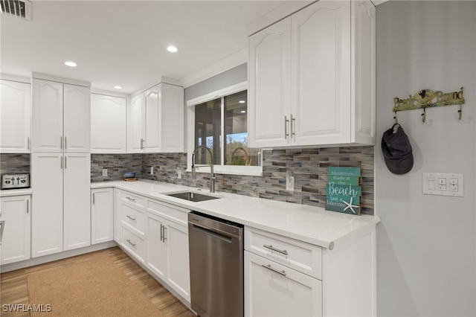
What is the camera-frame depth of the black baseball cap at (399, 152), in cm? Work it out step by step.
Edges: (389, 128), (404, 174)
Actual size parallel to the image plane ≈ 29.4 cm
Size in the image = √((404 − 389)² + (174 − 128)²) = 48 px
Focal length ≈ 250 px
Distance = focal length × actual size / size in the image = 250 × 29.4 / 48 = 153.1 cm
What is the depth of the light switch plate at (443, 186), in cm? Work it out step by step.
Edges: (422, 184), (463, 185)
Actual size parallel to the image plane ≈ 23.0 cm
Size in the image = √((463 − 422)² + (185 − 184)²) = 41 px
Distance = focal length × actual size / size in the image = 250 × 23.0 / 41 = 140.2 cm
